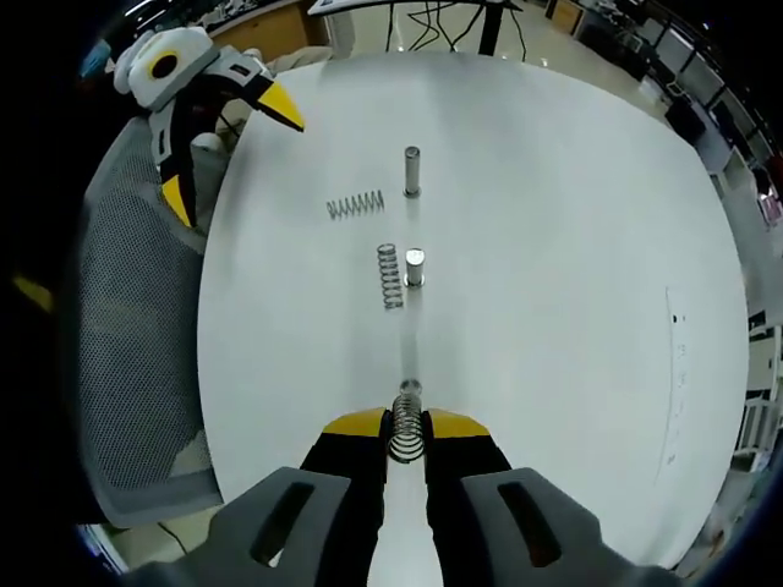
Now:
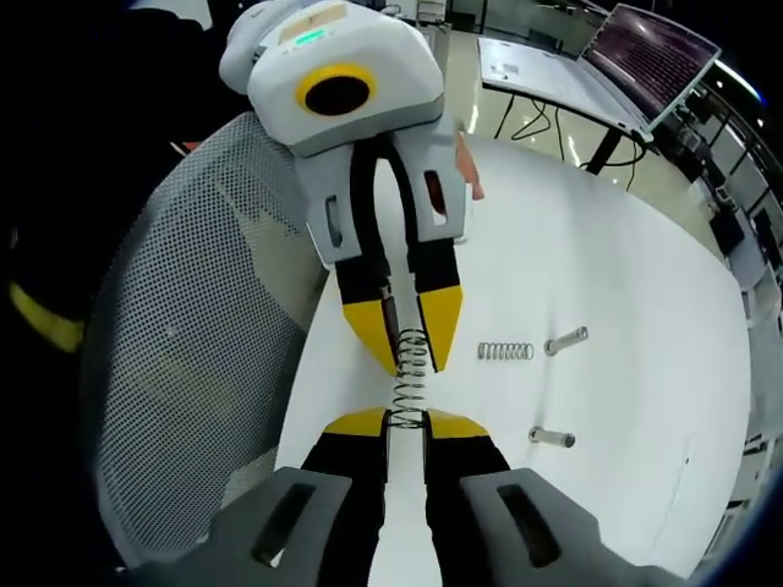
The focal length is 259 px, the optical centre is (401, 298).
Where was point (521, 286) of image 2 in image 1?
[372, 150]
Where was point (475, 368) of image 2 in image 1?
[330, 227]
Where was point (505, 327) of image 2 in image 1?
[357, 185]
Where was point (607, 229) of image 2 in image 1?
[482, 88]
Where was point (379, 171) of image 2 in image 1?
[252, 117]
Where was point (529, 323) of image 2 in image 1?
[382, 176]
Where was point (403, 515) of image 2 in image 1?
[296, 395]
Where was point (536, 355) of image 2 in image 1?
[395, 200]
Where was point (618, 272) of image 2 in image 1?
[499, 117]
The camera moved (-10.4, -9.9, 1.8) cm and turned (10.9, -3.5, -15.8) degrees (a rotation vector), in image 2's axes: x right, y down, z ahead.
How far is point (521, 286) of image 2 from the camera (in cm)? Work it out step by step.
Match in image 1: (372, 150)
Lens distortion: too large to triangulate
Depth by eye ≈ 25.3 cm
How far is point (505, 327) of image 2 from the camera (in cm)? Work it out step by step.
Match in image 1: (357, 185)
Lens distortion: too large to triangulate
Depth by eye ≈ 23.7 cm
